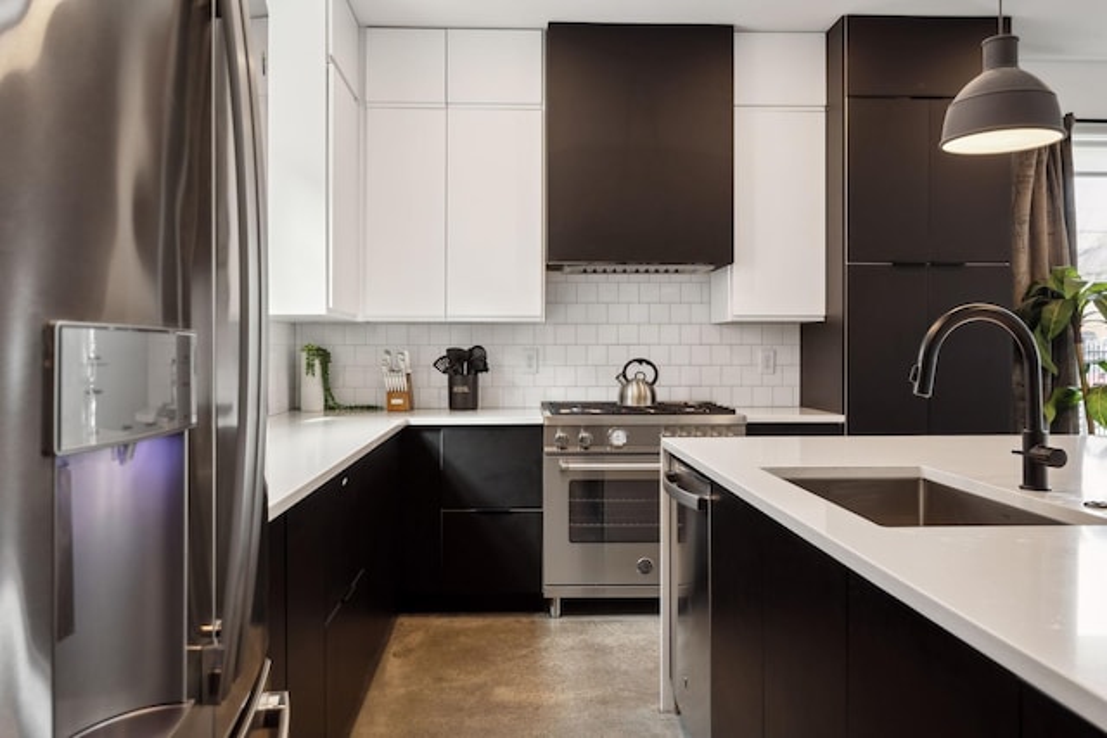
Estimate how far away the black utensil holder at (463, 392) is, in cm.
374.6
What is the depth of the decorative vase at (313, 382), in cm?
369.5
